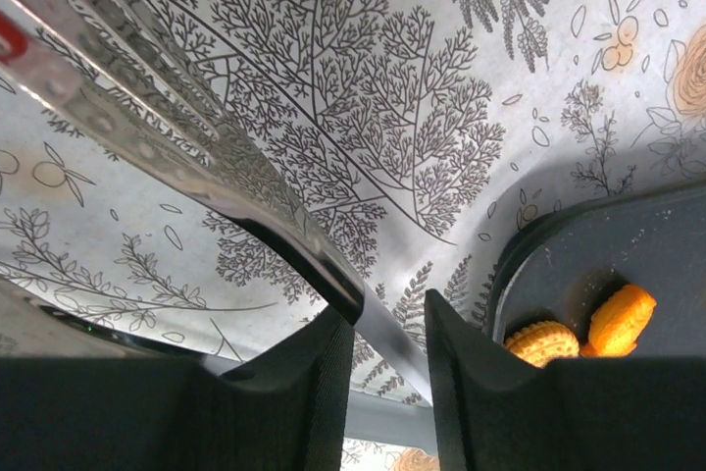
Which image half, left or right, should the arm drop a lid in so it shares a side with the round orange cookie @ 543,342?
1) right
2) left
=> 1)
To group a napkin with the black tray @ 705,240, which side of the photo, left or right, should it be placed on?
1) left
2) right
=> 2)
